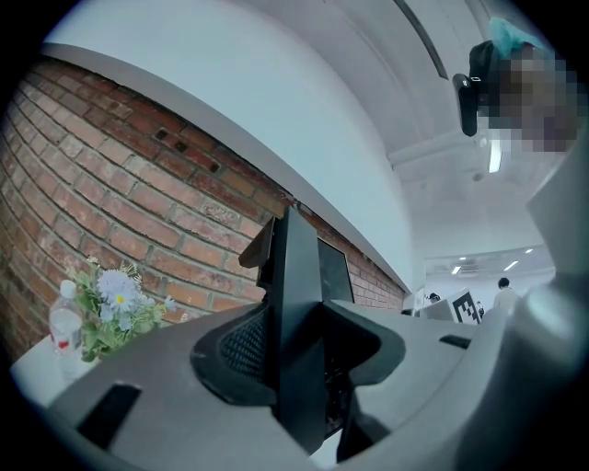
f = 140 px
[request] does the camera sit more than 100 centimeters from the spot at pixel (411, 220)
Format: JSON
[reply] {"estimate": true}
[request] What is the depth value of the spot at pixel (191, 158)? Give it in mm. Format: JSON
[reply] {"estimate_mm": 315}
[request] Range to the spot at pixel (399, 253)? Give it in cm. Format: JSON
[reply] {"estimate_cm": 115.4}
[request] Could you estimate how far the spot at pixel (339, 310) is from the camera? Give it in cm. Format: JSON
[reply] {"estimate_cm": 9.3}
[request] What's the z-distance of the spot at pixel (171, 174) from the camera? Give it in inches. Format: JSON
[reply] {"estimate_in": 11.0}
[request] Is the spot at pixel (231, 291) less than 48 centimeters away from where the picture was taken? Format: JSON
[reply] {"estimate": true}
